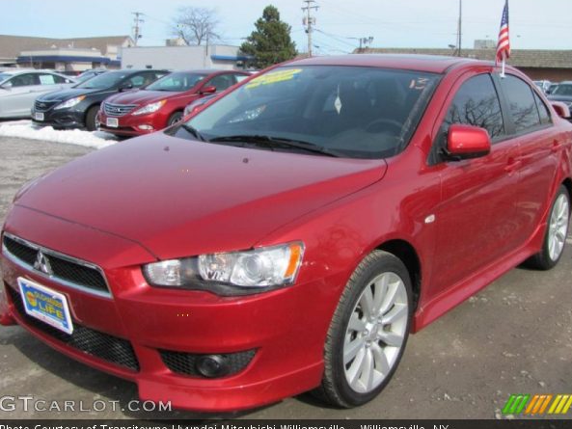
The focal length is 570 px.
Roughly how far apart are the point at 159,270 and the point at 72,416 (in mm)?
919

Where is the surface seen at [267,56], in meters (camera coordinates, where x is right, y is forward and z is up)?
(-1.82, 56.11, 15.69)

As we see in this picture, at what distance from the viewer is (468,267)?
11.1 ft

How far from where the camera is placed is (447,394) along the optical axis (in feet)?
9.29

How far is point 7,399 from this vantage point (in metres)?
2.65

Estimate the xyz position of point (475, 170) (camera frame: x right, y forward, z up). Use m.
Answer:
(1.09, 3.25, 0.26)

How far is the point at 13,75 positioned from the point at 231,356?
16065 mm

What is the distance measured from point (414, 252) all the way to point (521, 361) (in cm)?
102

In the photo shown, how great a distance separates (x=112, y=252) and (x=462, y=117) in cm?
221

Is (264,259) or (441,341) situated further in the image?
(441,341)

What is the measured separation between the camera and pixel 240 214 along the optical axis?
2296mm

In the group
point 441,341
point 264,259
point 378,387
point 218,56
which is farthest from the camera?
point 218,56

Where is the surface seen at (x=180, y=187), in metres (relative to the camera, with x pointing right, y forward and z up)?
(-0.48, 2.58, 0.12)

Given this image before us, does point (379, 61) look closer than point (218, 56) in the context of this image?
Yes

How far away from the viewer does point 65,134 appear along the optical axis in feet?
38.0

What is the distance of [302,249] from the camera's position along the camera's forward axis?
223 centimetres

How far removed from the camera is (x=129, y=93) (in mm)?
11077

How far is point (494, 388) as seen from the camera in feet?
9.52

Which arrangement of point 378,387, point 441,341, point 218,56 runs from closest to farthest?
point 378,387 < point 441,341 < point 218,56

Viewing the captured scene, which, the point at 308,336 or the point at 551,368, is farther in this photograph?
the point at 551,368

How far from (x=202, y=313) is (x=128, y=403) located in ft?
2.82

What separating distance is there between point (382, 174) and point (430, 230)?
0.43 metres

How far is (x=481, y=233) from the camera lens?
11.2 ft
